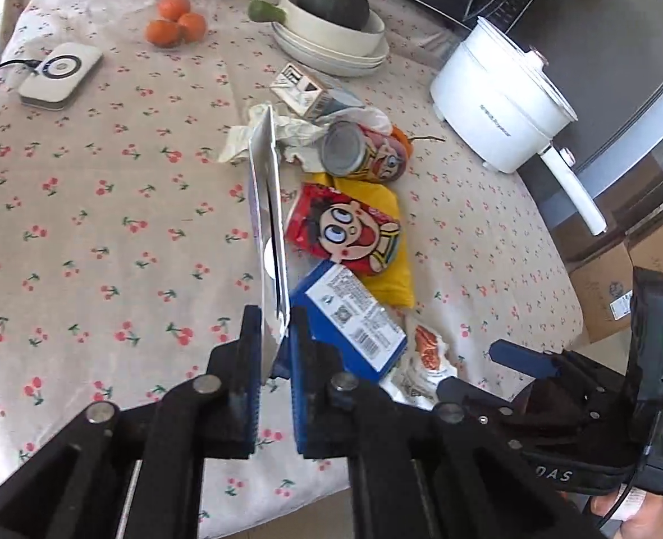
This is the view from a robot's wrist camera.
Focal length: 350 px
Tell me the distance from the viewpoint to the spot at column 265, row 19. Roughly is fine. About 33 centimeters.
The spot at column 407, row 284 is further than the spot at column 222, row 279 by how much? Roughly is fine. About 6 centimeters.
Is the distance from the camera to the spot at column 371, row 192 smaller than the distance from the camera to the spot at column 561, row 313? Yes or no? Yes.
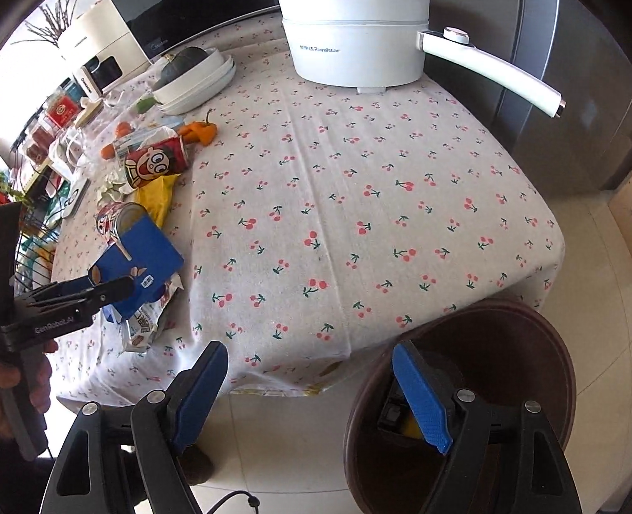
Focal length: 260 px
Tell me the distance from the viewpoint to the spot at column 342, row 287. Roughly is fine. About 19 centimeters.
Is the distance from the camera to the spot at column 147, row 321 smaller than the distance from the camera to the spot at column 174, row 118? Yes or no? Yes.
